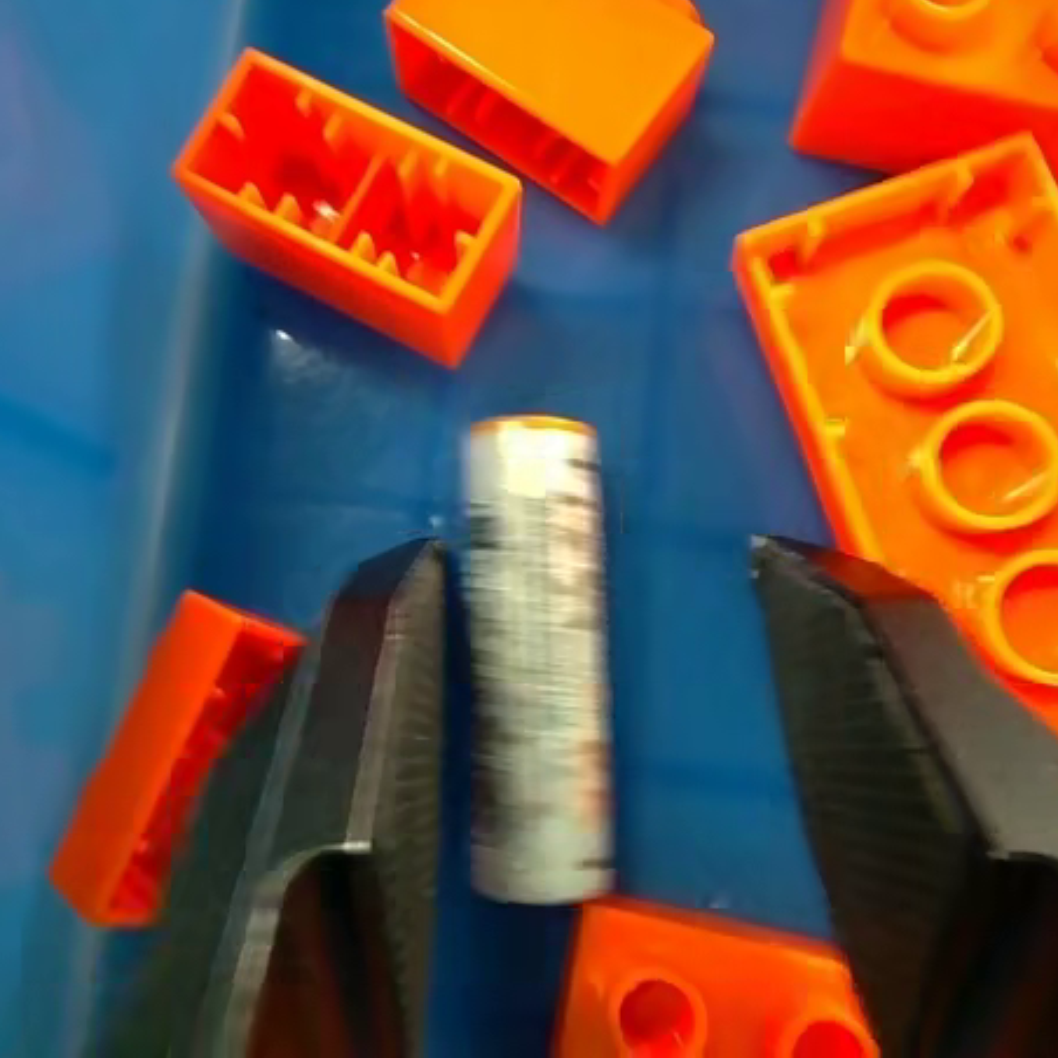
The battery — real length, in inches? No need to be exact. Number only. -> 2
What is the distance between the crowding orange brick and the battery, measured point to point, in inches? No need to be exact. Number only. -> 2
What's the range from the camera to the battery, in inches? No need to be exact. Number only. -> 4
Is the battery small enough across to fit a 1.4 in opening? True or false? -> true
